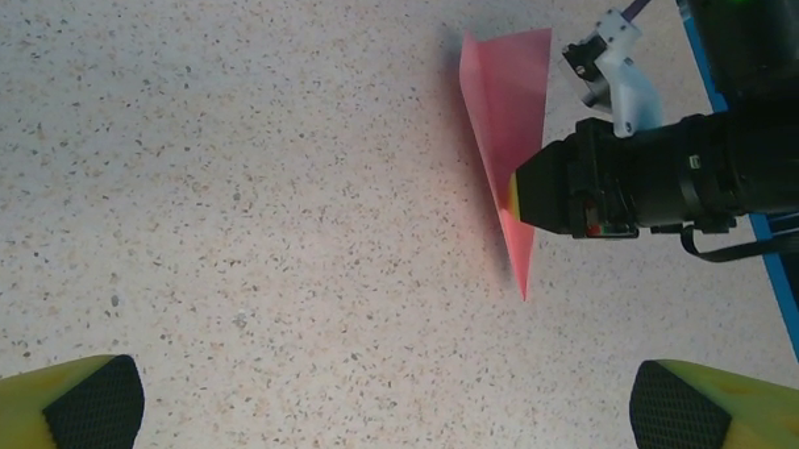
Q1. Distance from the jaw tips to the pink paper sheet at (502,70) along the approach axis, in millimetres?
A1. 353 mm.

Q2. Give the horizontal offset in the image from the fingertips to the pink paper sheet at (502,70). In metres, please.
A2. 0.094 m to the right.

